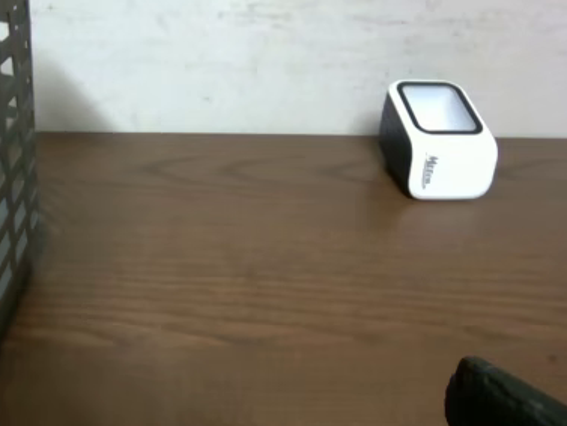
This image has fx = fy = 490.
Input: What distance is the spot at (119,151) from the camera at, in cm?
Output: About 54 cm.
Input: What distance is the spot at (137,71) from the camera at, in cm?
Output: About 55 cm.
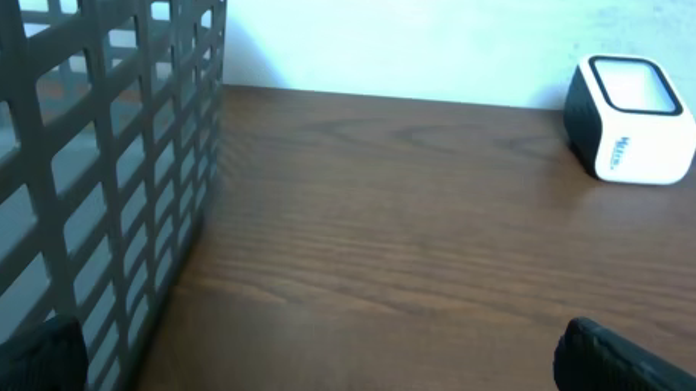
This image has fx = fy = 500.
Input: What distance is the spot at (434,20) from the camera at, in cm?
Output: About 57 cm.
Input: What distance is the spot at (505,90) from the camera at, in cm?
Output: About 61 cm.
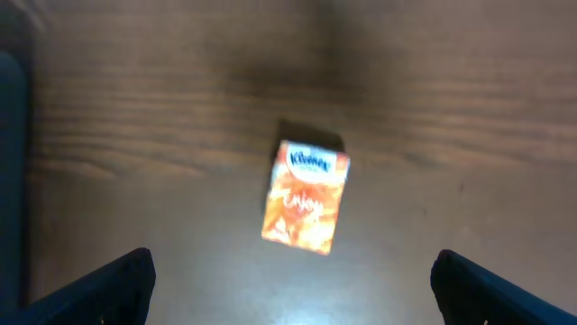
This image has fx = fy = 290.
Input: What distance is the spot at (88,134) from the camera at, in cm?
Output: About 25 cm.
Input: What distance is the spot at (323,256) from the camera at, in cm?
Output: About 24 cm.
